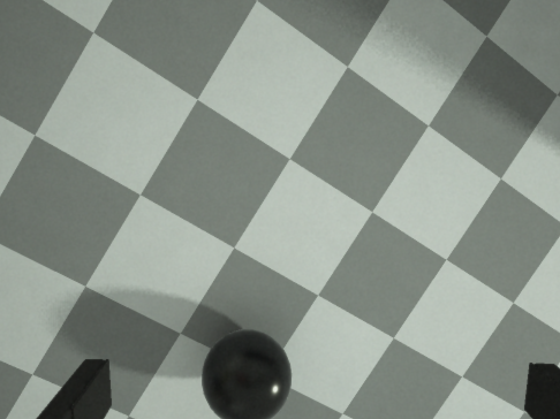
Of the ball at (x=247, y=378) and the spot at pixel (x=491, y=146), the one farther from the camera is the spot at pixel (x=491, y=146).
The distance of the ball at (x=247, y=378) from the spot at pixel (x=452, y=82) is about 17.3 cm.
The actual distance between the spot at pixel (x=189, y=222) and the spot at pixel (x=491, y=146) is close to 16.3 cm.
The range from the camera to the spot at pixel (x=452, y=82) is 20.7 cm.
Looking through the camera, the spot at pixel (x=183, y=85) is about 18.2 cm away.
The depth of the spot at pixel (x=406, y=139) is 20.8 cm.
